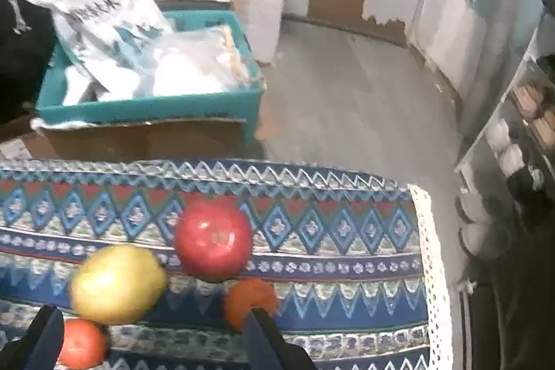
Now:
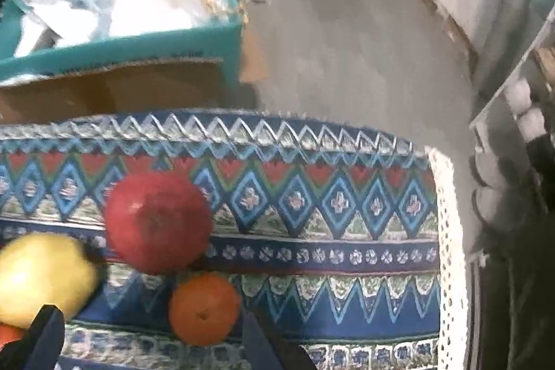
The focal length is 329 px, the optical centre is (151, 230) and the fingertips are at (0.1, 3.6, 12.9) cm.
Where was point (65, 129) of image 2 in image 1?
[133, 168]
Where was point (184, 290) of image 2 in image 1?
[234, 294]
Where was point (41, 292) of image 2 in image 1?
[123, 294]
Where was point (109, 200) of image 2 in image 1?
[172, 226]
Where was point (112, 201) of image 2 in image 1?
[179, 225]
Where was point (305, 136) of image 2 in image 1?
[317, 179]
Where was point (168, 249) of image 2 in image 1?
[224, 262]
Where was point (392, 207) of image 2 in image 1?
[383, 230]
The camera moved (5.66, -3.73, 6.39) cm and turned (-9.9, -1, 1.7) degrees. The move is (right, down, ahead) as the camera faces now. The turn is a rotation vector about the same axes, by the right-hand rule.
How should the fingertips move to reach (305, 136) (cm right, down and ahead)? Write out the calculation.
Match in image 1: (317, 179)
Lens distortion: too large to triangulate
Depth ≈ 23.4 cm
Right of the camera ≈ 12.3 cm
Down from the camera ≈ -7.5 cm
From the fingertips = (right, down, depth) - fingertips = (12.3, -7.5, 23.4) - (0.1, 3.6, 12.9) = (12.2, -11.1, 10.5) cm
Between the fingers? no
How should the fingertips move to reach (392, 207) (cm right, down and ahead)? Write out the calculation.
Match in image 1: (383, 230)
Lens distortion: too large to triangulate
Depth ≈ 21.2 cm
Right of the camera ≈ 19.4 cm
Down from the camera ≈ -1.9 cm
From the fingertips = (right, down, depth) - fingertips = (19.4, -1.9, 21.2) - (0.1, 3.6, 12.9) = (19.3, -5.5, 8.3) cm
Between the fingers? no
